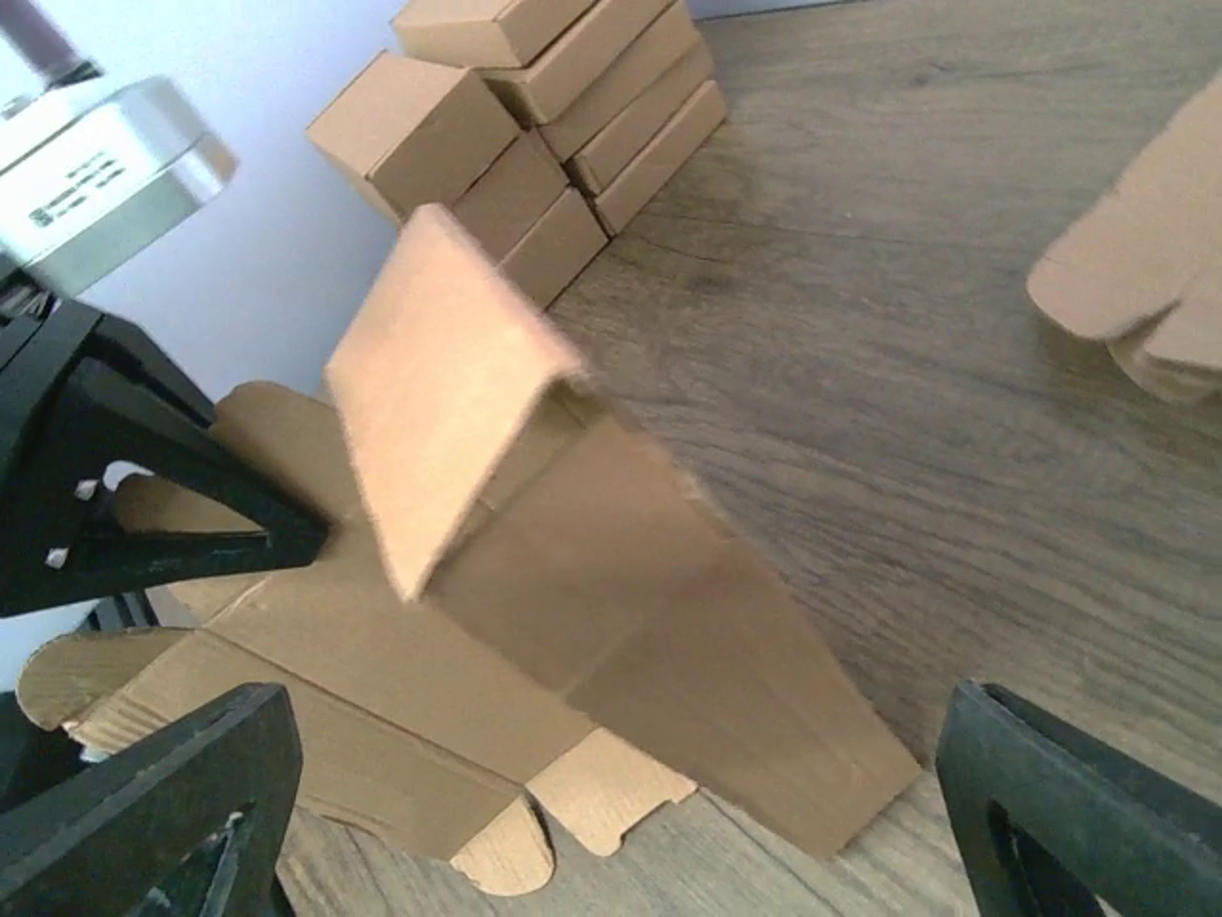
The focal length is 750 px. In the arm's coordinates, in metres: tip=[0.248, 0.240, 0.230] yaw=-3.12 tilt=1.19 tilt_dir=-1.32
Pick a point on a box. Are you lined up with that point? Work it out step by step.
Box: at (413, 128)
Where the gripper would land if lowered vertically: below the image
Error right in the image ≈ -0.169 m
Error up in the image ≈ 0.402 m
Image right, in the arm's axes = (cos(yaw), sin(yaw)) = (cos(-3.12), sin(-3.12)) = (-1.000, -0.022)
Image up, in the arm's axes = (-sin(yaw), cos(yaw)) = (0.022, -1.000)
Move = error right × image right + error up × image up = -0.169 × (-1.000, -0.022) + 0.402 × (0.022, -1.000) = (0.178, -0.398) m
New position = tip + move = (0.248, 0.240) + (0.178, -0.398) = (0.426, -0.158) m
Distance to move = √(0.178² + (-0.398)²) = 0.436 m
Lined up (within 0.02 m)? 0.436 ≥ 0.02, so no
